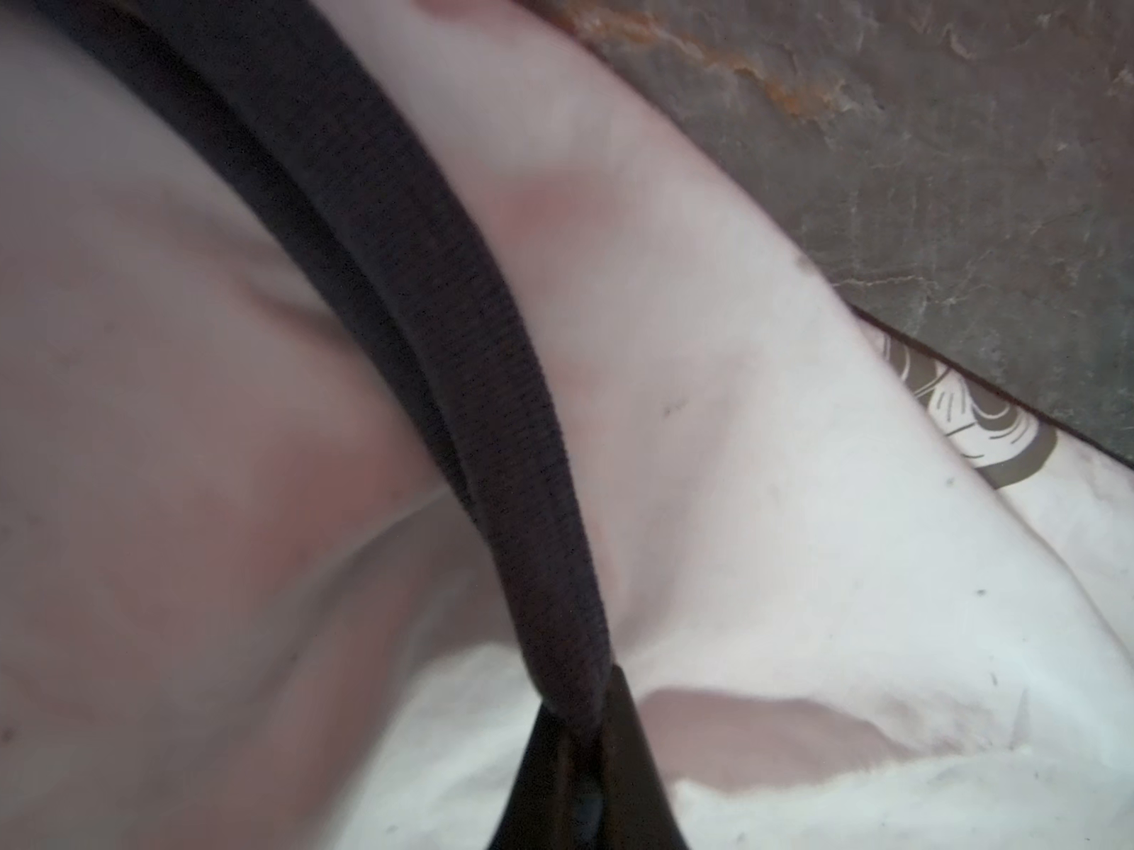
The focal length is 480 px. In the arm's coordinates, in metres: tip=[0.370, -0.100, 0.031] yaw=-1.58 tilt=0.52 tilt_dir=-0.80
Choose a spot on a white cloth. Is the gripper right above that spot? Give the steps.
White cloth: pixel (924, 659)
Going straight down, the gripper lands at: (548, 642)
Error right in the image ≈ 0.106 m
Error up in the image ≈ -0.018 m
Image right, in the arm's axes = (cos(yaw), sin(yaw)) = (cos(-1.58), sin(-1.58)) = (-0.009, -1.000)
Image up, in the arm's axes = (-sin(yaw), cos(yaw)) = (1.000, -0.009)
Move = error right * image right + error up * image up = 0.106 * (-0.009, -1.000) + (-0.018) * (1.000, -0.009) = (-0.019, -0.106) m
Target = tip + move = (0.370, -0.100) + (-0.019, -0.106) = (0.351, -0.206) m
Distance to move = sqrt((-0.019)^2 + (-0.106)^2) = 0.108 m
Lined up (within 0.02 m)? 0.108 >= 0.02, so no
